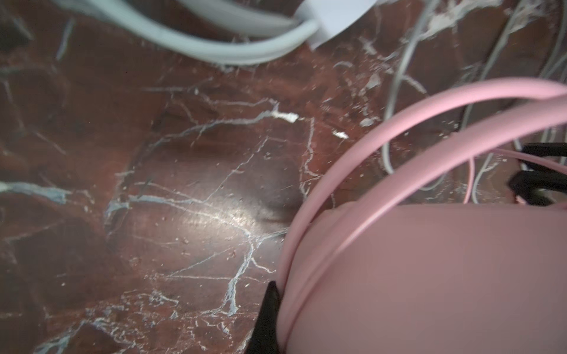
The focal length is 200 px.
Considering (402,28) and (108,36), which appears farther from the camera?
(402,28)

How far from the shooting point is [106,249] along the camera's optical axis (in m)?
0.142

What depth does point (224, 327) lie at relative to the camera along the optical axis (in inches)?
7.78

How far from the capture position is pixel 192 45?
8.9 centimetres

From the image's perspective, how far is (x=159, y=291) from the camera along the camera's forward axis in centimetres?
16.5

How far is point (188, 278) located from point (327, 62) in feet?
0.659

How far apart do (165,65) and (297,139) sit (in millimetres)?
101

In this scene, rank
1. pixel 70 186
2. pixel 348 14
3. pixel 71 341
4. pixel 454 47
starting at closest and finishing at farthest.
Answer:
pixel 348 14 → pixel 70 186 → pixel 71 341 → pixel 454 47

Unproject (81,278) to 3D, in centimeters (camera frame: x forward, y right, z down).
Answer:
(14.3, -14.5, 6.8)

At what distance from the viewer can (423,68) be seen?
184mm

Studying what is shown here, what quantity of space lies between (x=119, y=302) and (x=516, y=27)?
44.2 cm

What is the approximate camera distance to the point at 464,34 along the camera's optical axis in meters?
0.187

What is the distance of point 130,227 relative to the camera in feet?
0.470

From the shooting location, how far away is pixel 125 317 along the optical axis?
0.162 metres

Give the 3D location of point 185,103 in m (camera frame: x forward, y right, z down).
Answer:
(0.132, -0.065, -0.045)

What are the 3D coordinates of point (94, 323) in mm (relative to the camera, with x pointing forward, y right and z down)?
(155, -148, 108)

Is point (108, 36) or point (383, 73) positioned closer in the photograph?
point (108, 36)

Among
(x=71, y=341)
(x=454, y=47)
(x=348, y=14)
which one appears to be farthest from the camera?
(x=454, y=47)

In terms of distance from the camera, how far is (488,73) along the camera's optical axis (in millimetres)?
211

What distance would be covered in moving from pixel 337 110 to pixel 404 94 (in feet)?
0.238

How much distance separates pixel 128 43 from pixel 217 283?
0.178 m

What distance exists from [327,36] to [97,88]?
5.22 inches

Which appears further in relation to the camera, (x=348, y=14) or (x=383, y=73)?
(x=383, y=73)
